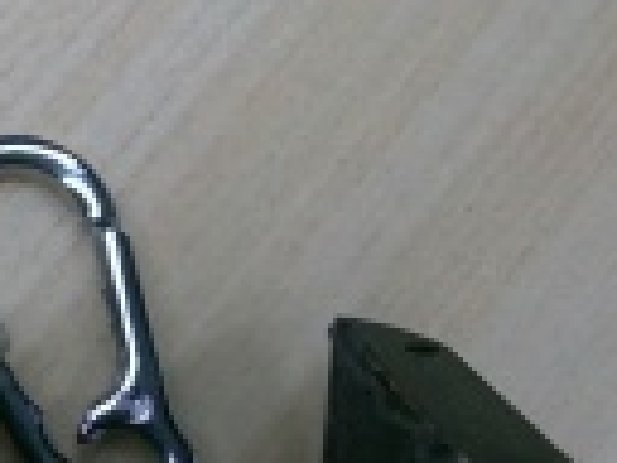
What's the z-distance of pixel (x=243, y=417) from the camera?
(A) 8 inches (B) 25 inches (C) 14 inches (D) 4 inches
D
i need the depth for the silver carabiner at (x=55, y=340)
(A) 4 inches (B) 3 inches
A
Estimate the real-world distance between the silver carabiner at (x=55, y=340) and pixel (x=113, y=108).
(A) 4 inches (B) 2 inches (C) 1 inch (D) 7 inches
C
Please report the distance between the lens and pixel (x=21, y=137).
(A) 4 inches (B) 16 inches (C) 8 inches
A
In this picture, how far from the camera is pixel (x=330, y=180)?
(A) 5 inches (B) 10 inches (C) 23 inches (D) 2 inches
A
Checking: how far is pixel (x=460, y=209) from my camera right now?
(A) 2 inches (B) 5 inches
B
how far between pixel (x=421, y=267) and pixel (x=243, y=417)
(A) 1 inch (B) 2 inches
A
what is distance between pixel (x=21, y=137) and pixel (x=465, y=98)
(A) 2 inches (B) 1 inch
A
